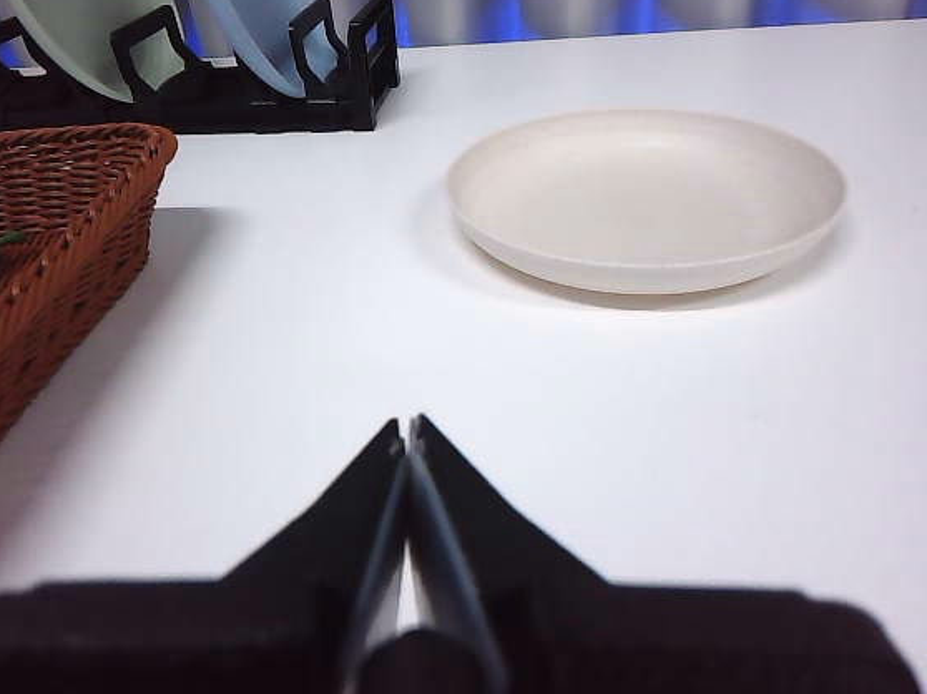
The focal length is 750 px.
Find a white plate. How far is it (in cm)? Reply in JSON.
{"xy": [645, 200], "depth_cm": 42.2}
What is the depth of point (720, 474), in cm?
25.8
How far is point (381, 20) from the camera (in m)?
0.606
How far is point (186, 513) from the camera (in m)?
0.266
